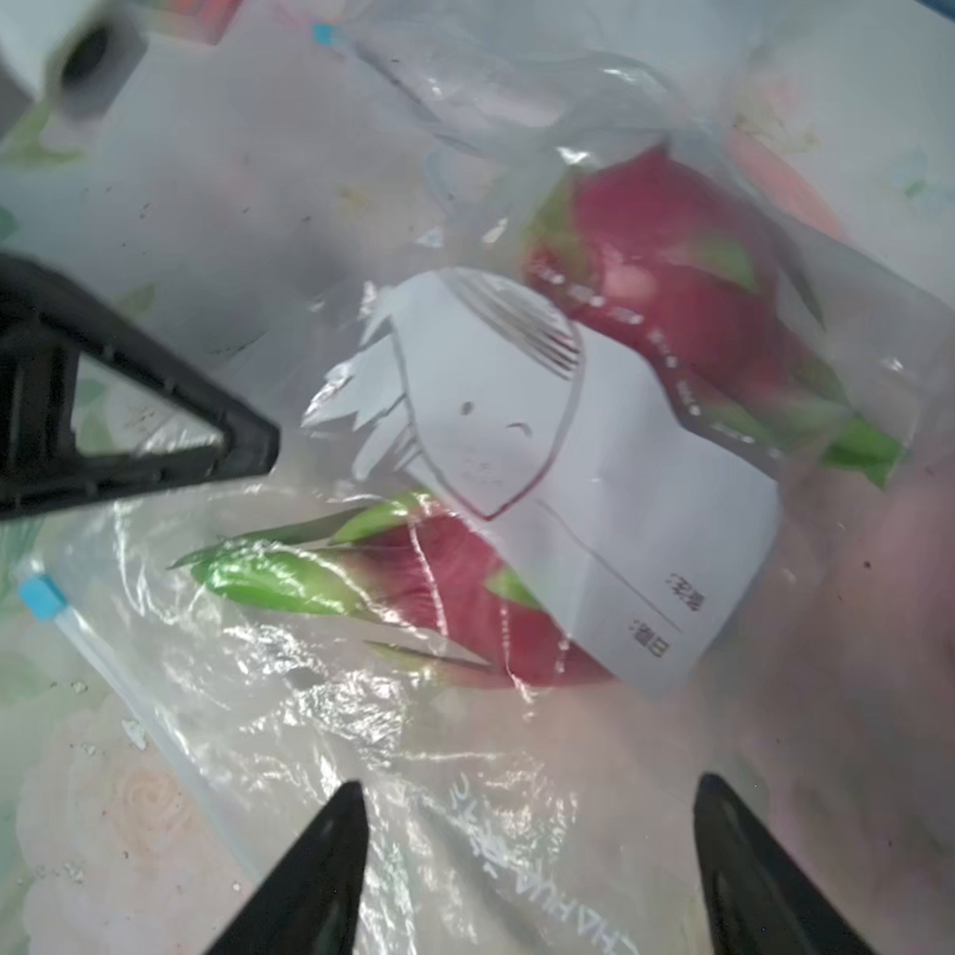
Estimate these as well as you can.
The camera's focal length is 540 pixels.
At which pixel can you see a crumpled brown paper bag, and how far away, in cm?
crumpled brown paper bag not found
